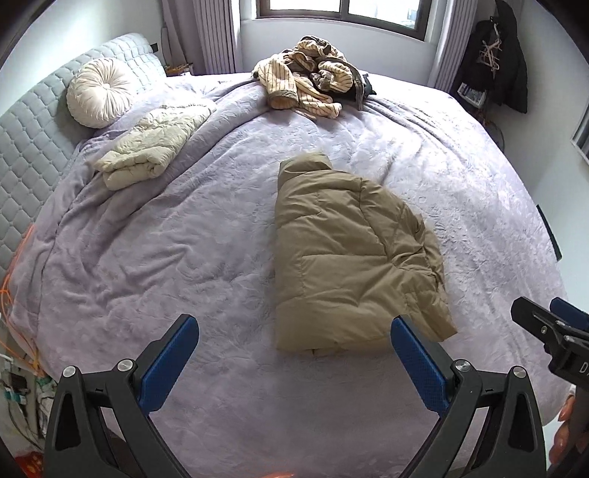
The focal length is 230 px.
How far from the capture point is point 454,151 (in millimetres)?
666

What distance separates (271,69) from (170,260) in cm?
78.8

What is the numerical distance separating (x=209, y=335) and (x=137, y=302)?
0.170m

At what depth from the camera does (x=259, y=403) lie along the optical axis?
0.910 ft

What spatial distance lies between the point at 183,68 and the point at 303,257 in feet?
6.312

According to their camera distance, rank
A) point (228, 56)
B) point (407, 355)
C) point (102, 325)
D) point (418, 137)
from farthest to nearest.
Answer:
point (228, 56) > point (418, 137) > point (102, 325) > point (407, 355)

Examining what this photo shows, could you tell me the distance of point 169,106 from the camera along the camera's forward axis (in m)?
0.647

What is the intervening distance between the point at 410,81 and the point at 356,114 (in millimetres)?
1223

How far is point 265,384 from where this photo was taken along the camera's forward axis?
0.295m

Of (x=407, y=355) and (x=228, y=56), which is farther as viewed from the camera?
(x=228, y=56)

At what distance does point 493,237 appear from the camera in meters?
0.454

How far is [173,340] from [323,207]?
0.957 feet

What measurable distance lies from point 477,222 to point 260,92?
82.2 centimetres

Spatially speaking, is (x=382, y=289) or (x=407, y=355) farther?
(x=382, y=289)

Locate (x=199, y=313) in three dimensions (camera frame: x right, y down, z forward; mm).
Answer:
(-164, 127, 361)

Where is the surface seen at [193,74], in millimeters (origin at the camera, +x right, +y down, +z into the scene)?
(-827, -1371, 1430)

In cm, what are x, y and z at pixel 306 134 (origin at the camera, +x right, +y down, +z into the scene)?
(3.8, -32.5, 66.6)

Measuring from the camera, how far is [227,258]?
0.428 meters

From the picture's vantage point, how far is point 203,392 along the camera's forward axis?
0.927ft

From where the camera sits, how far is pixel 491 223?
1.573 ft

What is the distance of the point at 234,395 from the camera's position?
28.3 cm

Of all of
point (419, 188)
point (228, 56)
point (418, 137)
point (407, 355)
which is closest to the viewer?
point (407, 355)

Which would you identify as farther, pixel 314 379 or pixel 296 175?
pixel 296 175
